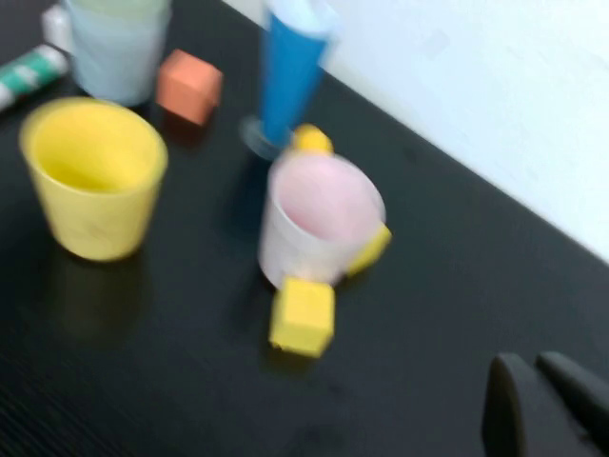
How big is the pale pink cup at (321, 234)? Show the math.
True size ~ 9.0 cm
Endpoints: (320, 280), (324, 156)
Size in the image = sqrt((324 - 320)**2 + (280 - 156)**2) = 124 px
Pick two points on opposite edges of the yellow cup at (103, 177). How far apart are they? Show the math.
True size ~ 11.2 cm
Endpoints: (76, 98), (130, 253)
Size in the image = sqrt((130 - 76)**2 + (253 - 98)**2) = 164 px
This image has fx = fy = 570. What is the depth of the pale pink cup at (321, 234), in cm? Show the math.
Distance = focal length * true size / size in the image = 570 * 9.0 / 124 = 41.4 cm
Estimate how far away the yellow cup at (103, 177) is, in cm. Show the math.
Distance = focal length * true size / size in the image = 570 * 11.2 / 164 = 38.9 cm
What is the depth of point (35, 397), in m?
0.34
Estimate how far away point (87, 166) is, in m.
0.40
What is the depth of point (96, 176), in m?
0.41
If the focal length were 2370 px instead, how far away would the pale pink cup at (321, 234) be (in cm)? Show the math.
Distance = focal length * true size / size in the image = 2370 * 9.0 / 124 = 172.0 cm
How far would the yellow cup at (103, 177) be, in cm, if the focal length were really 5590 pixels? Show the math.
Distance = focal length * true size / size in the image = 5590 * 11.2 / 164 = 381.8 cm
